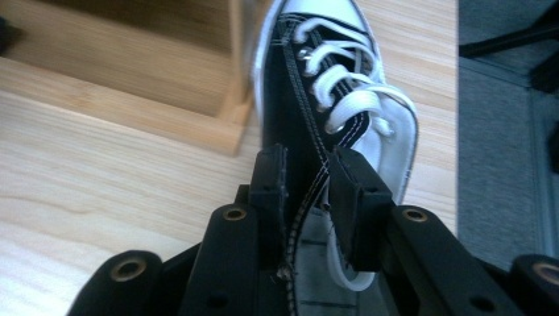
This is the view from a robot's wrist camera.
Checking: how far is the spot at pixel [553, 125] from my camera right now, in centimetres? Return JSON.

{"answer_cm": 102.5}

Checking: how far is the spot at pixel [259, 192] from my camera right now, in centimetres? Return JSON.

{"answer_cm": 7.7}

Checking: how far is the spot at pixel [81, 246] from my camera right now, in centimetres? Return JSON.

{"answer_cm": 16.2}

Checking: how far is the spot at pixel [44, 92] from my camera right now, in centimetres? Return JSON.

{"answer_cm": 19.1}

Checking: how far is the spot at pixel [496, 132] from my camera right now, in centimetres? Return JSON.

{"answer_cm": 99.3}

